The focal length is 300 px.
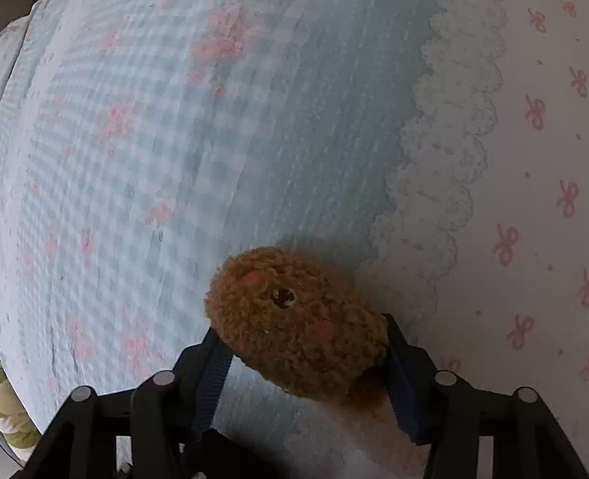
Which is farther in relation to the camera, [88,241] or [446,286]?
[88,241]

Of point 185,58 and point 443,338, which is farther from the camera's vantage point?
point 185,58

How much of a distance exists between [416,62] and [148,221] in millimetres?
161

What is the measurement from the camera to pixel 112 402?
0.211 ft

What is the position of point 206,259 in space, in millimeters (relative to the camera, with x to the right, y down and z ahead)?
(-44, 10, 142)

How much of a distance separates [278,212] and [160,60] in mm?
137

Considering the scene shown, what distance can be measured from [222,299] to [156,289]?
84 millimetres

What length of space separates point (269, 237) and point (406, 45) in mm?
106

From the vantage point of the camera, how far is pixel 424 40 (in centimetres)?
9.9

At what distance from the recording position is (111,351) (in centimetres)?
18.1

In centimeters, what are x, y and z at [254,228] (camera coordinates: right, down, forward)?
(-1.8, -0.5, 13.1)

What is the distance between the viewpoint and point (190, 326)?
0.488ft

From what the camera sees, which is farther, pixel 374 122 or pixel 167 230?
pixel 167 230

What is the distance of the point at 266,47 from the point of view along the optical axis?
0.126 metres

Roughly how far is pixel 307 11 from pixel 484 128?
102 mm

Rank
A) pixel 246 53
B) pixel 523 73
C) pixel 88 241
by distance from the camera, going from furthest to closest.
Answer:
pixel 88 241 > pixel 246 53 > pixel 523 73

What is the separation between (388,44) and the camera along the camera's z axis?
10.5cm

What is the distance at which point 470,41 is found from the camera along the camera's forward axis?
91 millimetres

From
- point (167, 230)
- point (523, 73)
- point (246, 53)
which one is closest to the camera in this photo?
point (523, 73)

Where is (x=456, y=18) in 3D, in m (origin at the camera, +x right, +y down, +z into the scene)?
(0.073, -0.102, 0.091)

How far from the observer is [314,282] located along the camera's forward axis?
0.095m

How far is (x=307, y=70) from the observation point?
0.119 m

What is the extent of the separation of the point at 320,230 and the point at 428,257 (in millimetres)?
45
